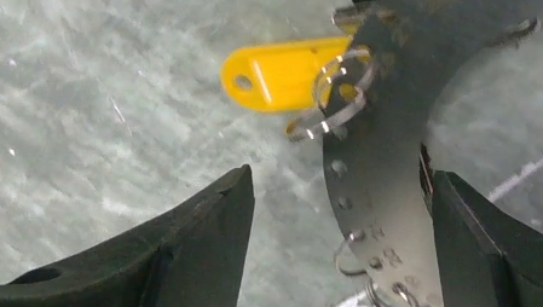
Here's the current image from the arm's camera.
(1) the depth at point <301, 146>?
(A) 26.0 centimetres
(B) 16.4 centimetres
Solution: B
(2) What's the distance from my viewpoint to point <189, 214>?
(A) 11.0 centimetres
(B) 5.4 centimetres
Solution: A
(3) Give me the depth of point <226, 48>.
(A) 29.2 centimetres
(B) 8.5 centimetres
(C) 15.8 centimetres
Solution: C
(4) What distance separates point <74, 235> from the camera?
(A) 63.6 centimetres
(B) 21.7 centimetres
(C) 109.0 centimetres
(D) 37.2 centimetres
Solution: B
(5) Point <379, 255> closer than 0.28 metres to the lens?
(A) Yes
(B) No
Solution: A
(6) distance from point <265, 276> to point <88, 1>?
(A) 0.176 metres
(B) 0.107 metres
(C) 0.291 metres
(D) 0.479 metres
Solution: B
